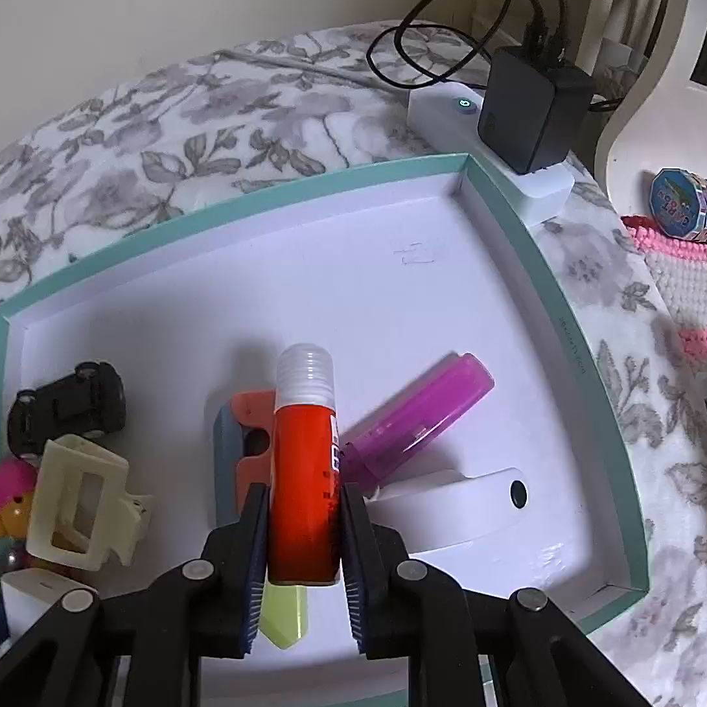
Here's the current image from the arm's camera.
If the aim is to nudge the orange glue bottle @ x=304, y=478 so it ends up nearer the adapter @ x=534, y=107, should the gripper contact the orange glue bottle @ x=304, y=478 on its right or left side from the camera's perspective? left
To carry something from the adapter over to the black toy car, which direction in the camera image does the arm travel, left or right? left
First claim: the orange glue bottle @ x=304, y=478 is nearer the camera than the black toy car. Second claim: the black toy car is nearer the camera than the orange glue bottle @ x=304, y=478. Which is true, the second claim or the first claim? the first claim
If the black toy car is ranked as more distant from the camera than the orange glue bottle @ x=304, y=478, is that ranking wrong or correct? correct
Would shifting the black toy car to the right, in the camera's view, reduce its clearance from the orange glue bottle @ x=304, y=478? yes
